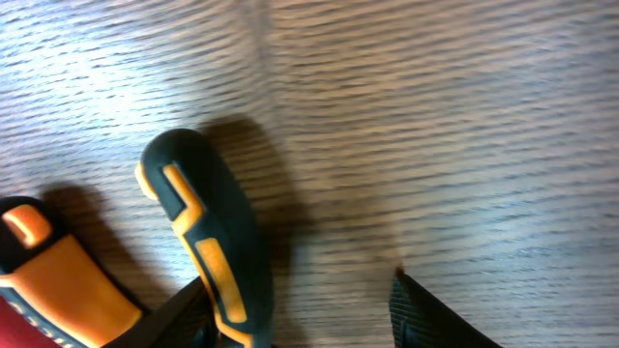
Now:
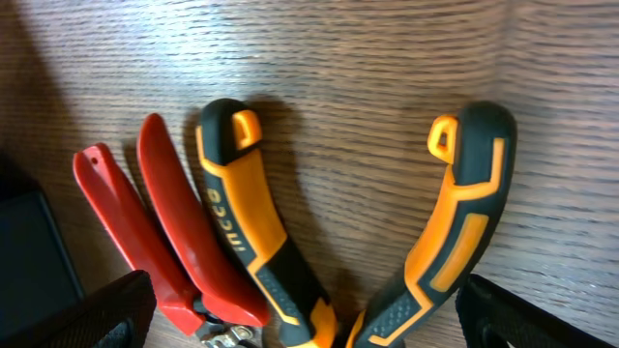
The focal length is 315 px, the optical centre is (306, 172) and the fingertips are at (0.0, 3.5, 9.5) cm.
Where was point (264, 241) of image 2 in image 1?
[102, 333]
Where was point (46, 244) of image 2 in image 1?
out of view
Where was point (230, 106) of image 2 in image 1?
[3, 207]
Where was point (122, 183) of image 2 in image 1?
out of view
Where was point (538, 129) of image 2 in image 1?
[328, 144]
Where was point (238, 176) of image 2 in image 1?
[40, 276]
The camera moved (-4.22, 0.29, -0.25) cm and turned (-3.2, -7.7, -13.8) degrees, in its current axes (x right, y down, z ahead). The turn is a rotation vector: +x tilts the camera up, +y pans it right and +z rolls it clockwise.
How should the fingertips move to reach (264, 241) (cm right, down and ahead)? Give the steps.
Same point in image 1: (102, 333)
Lens distortion: small
Corrected for the turn = (102, 333) rotated by (3.2, 7.7, 13.8) degrees = (134, 257)
Shift in x = 134 - 264 = -130 px
Pixels from centre = 134 - 306 = -172 px
Depth = (focal length · move right - pixels from centre · move ahead) / shift = (315 · (-4.22) - (-172) · (-0.25)) / (-130) = (-1329.3 - 43) / (-130) = -1372.3 / (-130) = 10.6 cm
Right of the camera = (x - centre x) · depth / focal length = (264 - 306) · 10.6 / 315 = -1.4 cm
Down from the camera = (y - centre y) · depth / focal length = (241 - 172) · 10.6 / 315 = 2.3 cm
Offset = (right, down, depth) - fingertips = (-1.4, 2.3, 10.6) - (0.0, 3.5, 9.5) = (-1.4, -1.2, 1.1) cm
Would closing now pinch that exact spot? maybe
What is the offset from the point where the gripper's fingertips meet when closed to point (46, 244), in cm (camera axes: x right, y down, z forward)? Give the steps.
Same point in image 1: out of view, so can't triangulate
Estimated depth ≈ 17.1 cm
Right of the camera ≈ -14.3 cm
Down from the camera ≈ 3.9 cm
Offset = (right, down, depth) - fingertips = (-14.3, 3.9, 17.1) - (0.0, 3.5, 9.5) = (-14.3, 0.4, 7.6) cm
Would closing now pinch that exact spot? no
